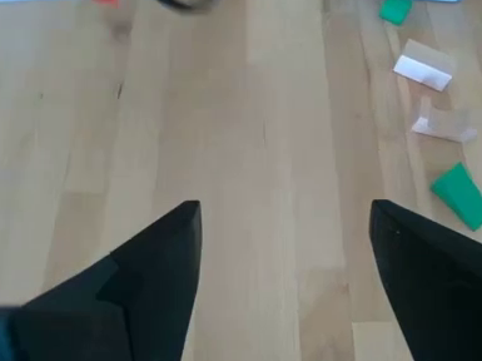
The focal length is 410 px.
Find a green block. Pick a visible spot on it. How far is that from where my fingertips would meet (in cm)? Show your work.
Where the fingertips would meet: pixel (289, 220), depth: about 10.9 cm
Green block: pixel (456, 189), depth: about 40.4 cm
Ahead = object depth - fingertip depth = 40.4 - 10.9 = 29.5 cm
Right of the fingertips: about 19.7 cm
Down from the fingertips: about 2.0 cm
Distance = sqrt(ahead^2 + right^2 + down^2) = sqrt(29.5^2 + 19.7^2 + 2.0^2) = 35.5 cm
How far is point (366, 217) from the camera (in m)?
0.410
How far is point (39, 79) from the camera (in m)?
0.474
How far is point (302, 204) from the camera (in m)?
0.413
